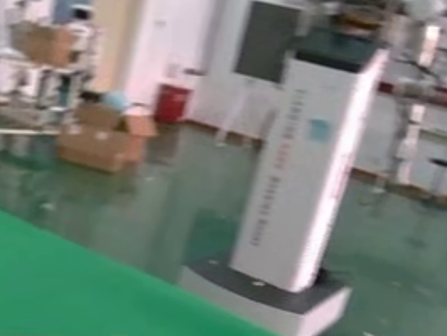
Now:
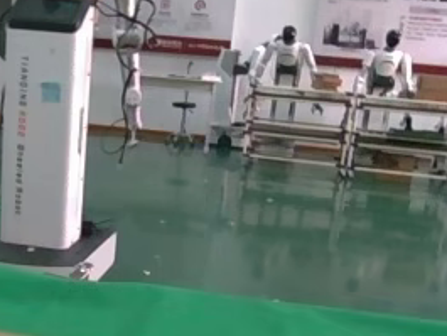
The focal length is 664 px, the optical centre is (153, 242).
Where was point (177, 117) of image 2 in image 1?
[432, 174]
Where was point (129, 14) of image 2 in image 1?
[421, 63]
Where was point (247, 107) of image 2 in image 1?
out of view
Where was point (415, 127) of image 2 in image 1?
out of view
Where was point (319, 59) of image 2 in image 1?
out of view
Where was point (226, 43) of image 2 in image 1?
out of view
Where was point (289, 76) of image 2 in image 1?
out of view
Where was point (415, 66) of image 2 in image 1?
out of view
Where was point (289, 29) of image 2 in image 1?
out of view
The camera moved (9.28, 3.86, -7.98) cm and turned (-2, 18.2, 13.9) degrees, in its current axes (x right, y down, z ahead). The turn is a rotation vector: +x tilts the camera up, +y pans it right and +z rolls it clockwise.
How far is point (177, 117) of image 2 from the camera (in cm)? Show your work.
Match in image 1: (432, 174)
Lens distortion: small
With the camera's turn undone = (432, 174) rotated by (2, -18.2, -13.9) degrees = (184, 120)
Disparity in x = 184 − 177 = 7 px, too small to triangulate
Depth ≈ 675.3 cm
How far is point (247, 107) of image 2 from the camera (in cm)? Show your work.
Match in image 1: out of view, so can't triangulate
Depth ≈ 631.4 cm
